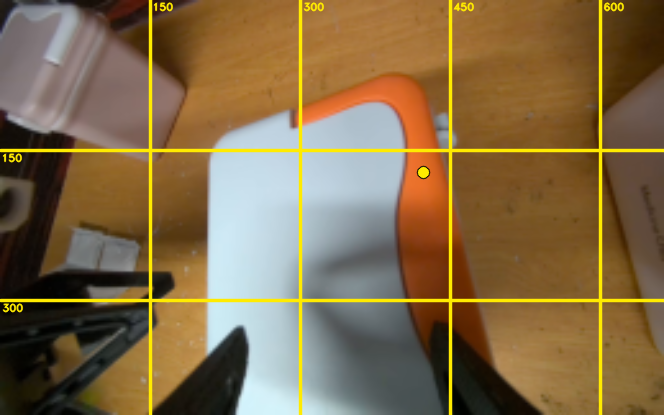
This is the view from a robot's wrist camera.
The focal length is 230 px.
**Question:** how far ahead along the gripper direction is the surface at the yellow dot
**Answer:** 0.04 meters

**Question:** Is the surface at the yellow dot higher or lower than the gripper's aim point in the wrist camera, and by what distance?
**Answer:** up by 0.05 meters

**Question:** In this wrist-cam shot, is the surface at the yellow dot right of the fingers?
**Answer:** yes

